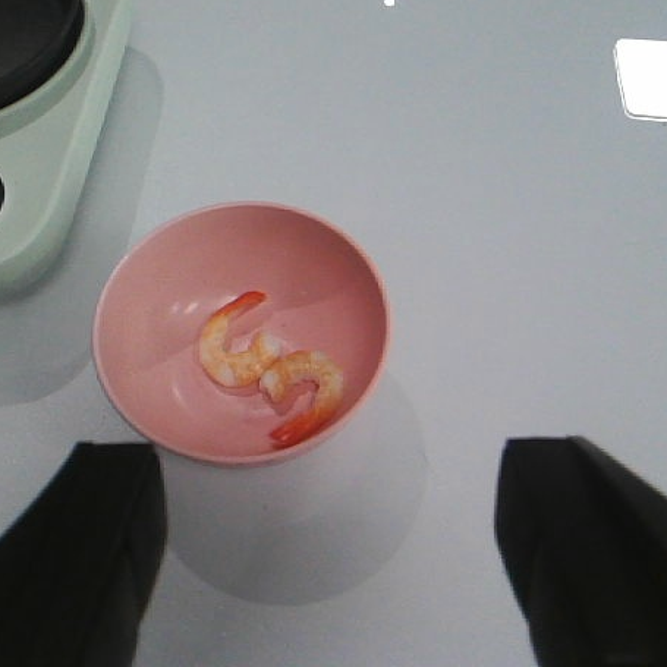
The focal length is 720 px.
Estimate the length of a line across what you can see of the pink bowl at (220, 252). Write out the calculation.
True size ≈ 13.3 cm
Edges: (100, 300), (381, 365)
Size in the image = √((381 − 100)² + (365 − 300)²) = 288 px
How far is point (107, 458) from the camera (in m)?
0.11
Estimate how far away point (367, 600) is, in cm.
32.7
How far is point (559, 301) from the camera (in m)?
0.41
